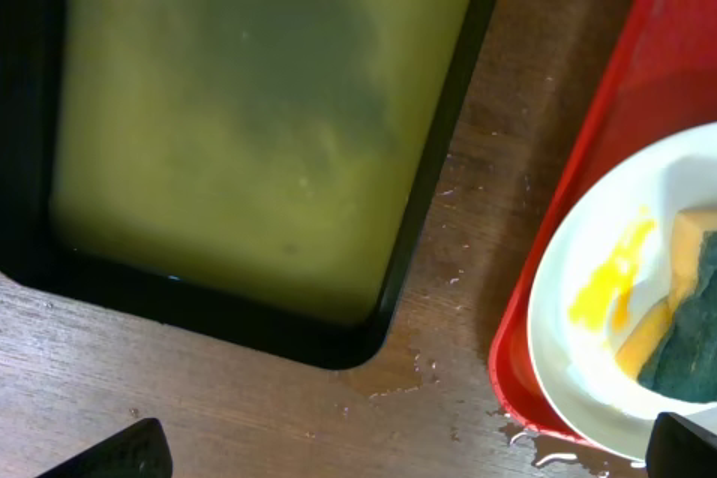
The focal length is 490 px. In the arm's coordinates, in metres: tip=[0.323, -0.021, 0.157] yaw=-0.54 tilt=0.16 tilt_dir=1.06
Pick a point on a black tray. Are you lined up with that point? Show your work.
Black tray: pixel (23, 23)
Going straight down, the gripper lands at: (412, 249)
Gap right in the picture: about -0.161 m
Gap up in the picture: about 0.098 m
Picture right, in the arm's axes = (cos(yaw), sin(yaw)) = (cos(-0.54), sin(-0.54)) = (0.858, -0.514)
Picture up, in the arm's axes = (-sin(yaw), cos(yaw)) = (0.514, 0.858)
Move = gap right * picture right + gap up * picture up = -0.161 * (0.858, -0.514) + 0.098 * (0.514, 0.858) = (-0.088, 0.167) m
New position = tip + move = (0.323, -0.021) + (-0.088, 0.167) = (0.235, 0.146) m
Length of the move = sqrt((-0.088)^2 + 0.167^2) = 0.189 m
Lined up (within 0.02 m)? 0.189 >= 0.02, so no
